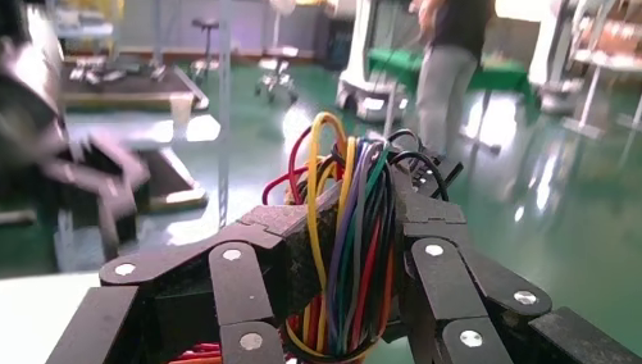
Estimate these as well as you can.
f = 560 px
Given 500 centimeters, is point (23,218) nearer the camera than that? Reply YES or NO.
YES
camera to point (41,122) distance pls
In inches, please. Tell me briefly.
In camera coordinates, point (41,122) has a depth of 12.5 inches.
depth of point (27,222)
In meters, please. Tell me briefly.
From where the picture was taken, point (27,222) is about 2.402 meters away.
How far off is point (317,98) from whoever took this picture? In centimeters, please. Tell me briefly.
The z-distance from the camera to point (317,98) is 472.8 centimeters.
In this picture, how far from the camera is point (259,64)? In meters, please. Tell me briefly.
In this image, the depth of point (259,64) is roughly 5.550 meters.
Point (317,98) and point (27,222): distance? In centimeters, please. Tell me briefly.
A string stretched from point (317,98) to point (27,222) would measure 276.7 centimeters.
